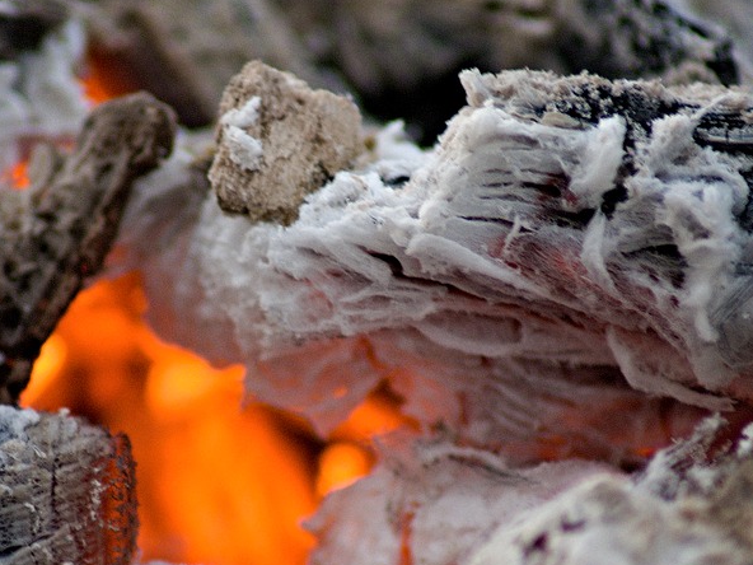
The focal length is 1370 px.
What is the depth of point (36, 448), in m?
0.133
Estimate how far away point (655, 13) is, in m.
0.161
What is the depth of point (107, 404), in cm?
16.4
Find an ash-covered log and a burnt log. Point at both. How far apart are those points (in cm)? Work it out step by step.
Ash-covered log: at (504, 10), depth ≈ 17.9 cm
Burnt log: at (632, 272), depth ≈ 12.5 cm
Difference across the image ≈ 3.7 cm
Depth difference = 17.9 - 12.5 = 5.4 cm
Straight-line distance = √(difference across the image² + depth difference²) = √(3.7² + 5.4²) = 6.5 cm
